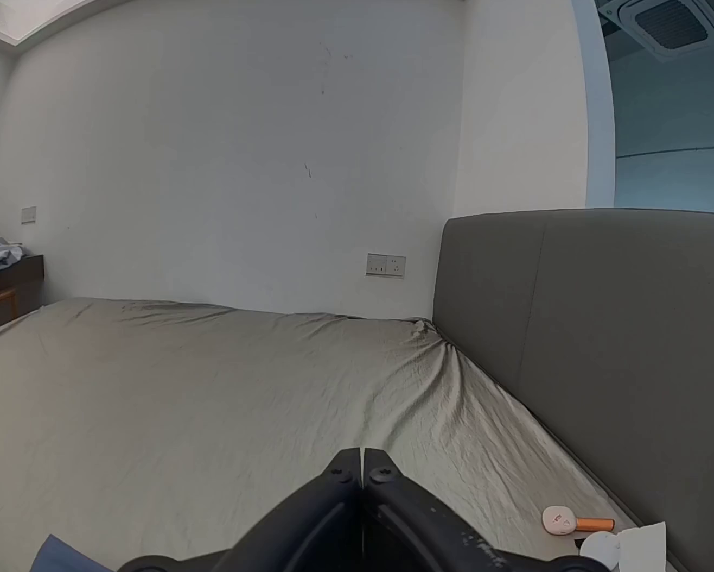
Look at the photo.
**Question:** For the log: distance between the point at (x=211, y=548) and the point at (x=455, y=109) in inches? No need to be exact.
**Answer:** Somewhere around 68 inches.

**Question:** i need the depth for the point at (x=209, y=433)
In inches, please. No need to be exact.
**Answer:** It's roughly 19 inches from the lens.

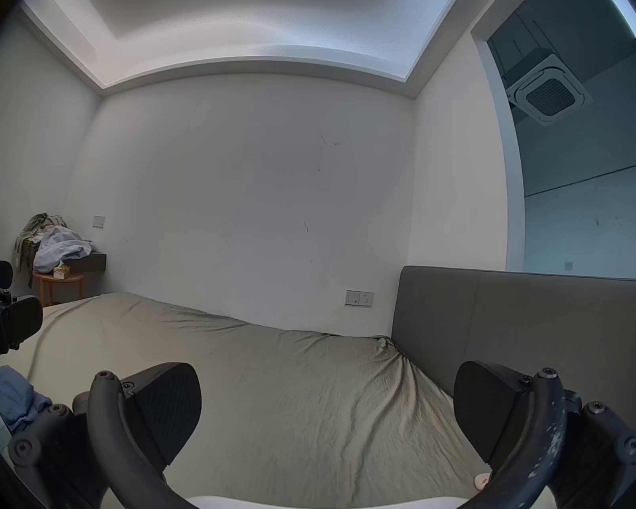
**Question:** For the log: distance between the point at (x=458, y=268) and the point at (x=421, y=160) in inches? No need to be exact.
**Answer:** Somewhere around 33 inches.

**Question:** i need the depth for the point at (x=429, y=373)
In inches, please. No need to be exact.
**Answer:** It's roughly 33 inches from the lens.

